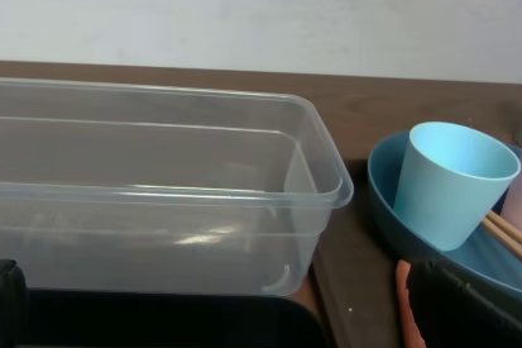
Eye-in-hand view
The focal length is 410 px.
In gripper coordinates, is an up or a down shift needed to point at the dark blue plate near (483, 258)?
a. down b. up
a. down
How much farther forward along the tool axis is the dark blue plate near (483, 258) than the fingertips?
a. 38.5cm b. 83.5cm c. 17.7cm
c. 17.7cm
